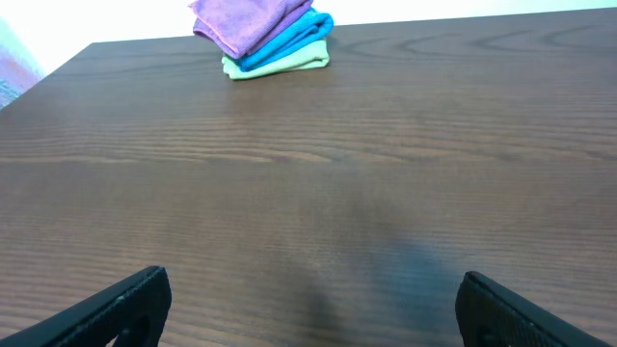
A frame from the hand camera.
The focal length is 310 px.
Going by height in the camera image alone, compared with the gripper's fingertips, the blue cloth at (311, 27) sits higher.
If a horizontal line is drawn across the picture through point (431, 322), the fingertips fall above it.
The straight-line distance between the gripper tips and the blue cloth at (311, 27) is 42.5 centimeters.
